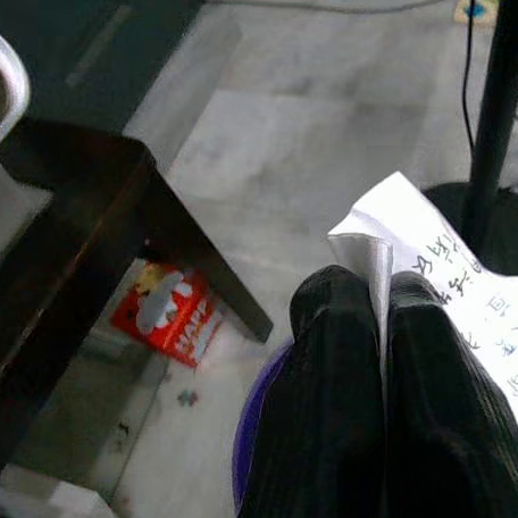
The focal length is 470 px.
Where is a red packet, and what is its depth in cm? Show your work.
Position in the image: (168, 311)
Opposite edges: (131, 287), (214, 332)
Apparent span = √((214 - 131)² + (332 - 287)²) = 94 px
Actual span ≈ 14.5 cm
Distance from the camera = focal length · actual span / apparent span = 470 · 14.5 / 94 = 72.5 cm
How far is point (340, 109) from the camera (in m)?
0.944
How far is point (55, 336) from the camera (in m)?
0.343
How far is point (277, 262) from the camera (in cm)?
81.7
